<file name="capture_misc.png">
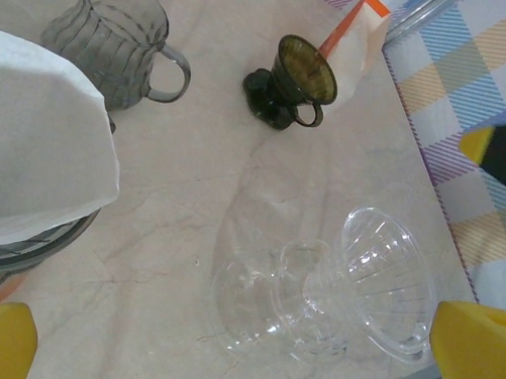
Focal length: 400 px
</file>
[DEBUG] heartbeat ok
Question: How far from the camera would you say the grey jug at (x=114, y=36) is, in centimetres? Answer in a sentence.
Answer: I'd say 31.3 cm.

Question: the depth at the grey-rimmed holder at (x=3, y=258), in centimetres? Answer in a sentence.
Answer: The camera is 14.4 cm from the grey-rimmed holder at (x=3, y=258).

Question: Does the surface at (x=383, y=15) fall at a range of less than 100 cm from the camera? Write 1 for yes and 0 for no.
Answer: 1

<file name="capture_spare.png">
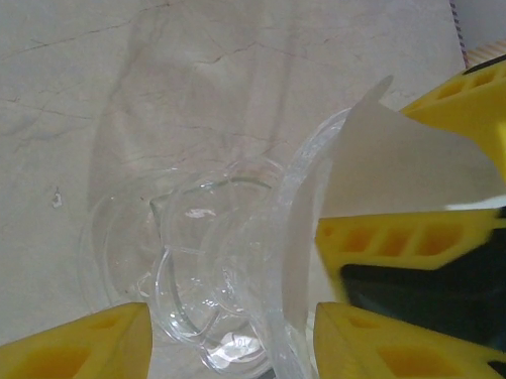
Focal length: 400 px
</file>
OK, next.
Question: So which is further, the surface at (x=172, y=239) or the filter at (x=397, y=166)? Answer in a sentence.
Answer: My answer is the surface at (x=172, y=239).

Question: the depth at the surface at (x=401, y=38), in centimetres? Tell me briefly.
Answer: Maybe 48.3 cm.

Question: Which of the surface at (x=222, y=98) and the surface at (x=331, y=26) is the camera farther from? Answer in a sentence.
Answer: It would be the surface at (x=331, y=26).

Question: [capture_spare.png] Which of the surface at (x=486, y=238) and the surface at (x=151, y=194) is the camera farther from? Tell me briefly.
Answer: The surface at (x=151, y=194), by depth.

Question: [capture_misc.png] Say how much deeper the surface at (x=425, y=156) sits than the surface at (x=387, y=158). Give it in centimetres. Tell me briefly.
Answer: 15.6 cm farther.

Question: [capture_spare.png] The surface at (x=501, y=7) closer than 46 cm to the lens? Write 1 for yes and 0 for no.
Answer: 0

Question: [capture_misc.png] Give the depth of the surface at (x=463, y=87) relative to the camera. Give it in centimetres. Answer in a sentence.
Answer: It's roughly 84.5 cm from the lens.

